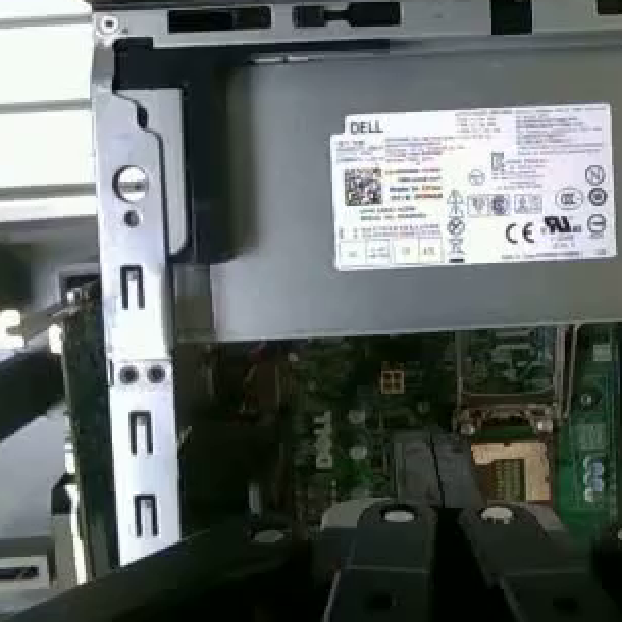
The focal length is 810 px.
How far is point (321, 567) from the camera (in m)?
0.107
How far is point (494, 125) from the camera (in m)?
0.222
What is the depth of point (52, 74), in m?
0.373
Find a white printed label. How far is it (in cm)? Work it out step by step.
Pixel: (476, 184)
Edges: (334, 193), (613, 180)
Span in the image = √((613 − 334)² + (193 − 180)²) = 279 px
True span ≈ 7.7 cm
Depth = focal length × true span ÷ span in the image = 810 × 7.7 ÷ 279 = 22.4 cm
